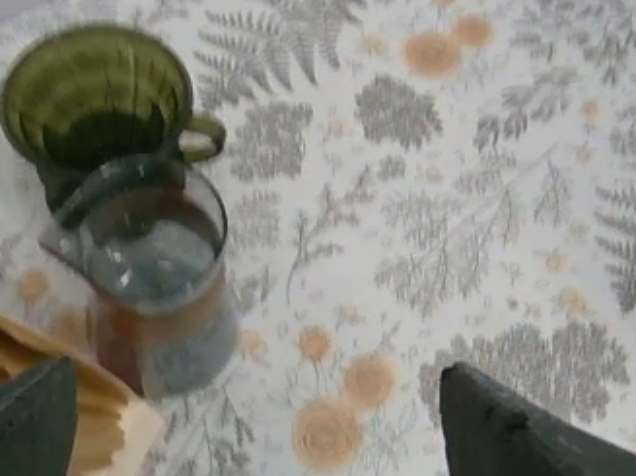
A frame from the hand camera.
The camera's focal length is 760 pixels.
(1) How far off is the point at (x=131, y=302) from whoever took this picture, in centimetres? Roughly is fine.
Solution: Close to 32 cm.
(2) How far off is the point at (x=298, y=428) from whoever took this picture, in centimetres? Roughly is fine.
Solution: Close to 43 cm.
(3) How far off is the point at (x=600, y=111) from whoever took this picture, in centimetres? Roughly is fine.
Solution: Close to 56 cm.
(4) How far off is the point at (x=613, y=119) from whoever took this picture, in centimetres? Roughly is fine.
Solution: Close to 55 cm.
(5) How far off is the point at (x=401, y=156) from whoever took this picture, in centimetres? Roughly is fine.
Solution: Close to 52 cm.
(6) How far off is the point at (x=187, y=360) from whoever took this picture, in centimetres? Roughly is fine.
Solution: Close to 39 cm.
